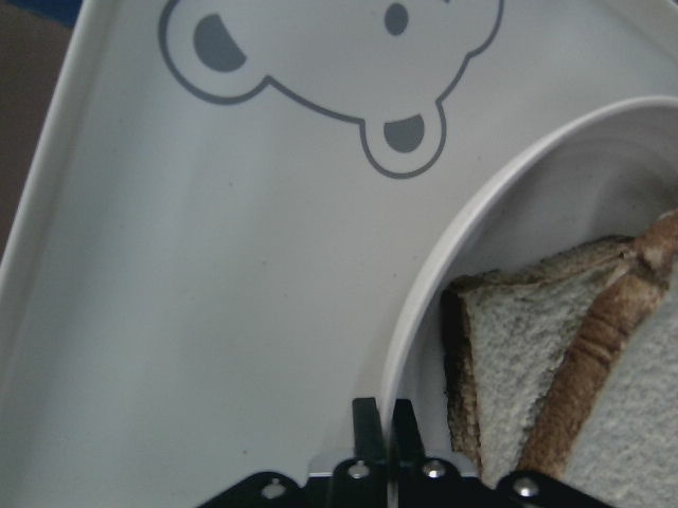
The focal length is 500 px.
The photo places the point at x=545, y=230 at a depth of 19.3 centimeters.
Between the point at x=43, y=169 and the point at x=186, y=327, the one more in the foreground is the point at x=43, y=169.
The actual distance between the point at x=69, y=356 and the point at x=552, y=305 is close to 16.6 centimeters.
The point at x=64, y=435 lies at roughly 16.6 centimeters from the camera.
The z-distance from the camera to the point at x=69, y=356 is 16.2 centimeters.
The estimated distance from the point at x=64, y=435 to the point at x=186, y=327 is 5.3 centimeters.
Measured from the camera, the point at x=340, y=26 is 17.2 centimeters away.
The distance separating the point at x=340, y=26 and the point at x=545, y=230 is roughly 10.7 centimeters.
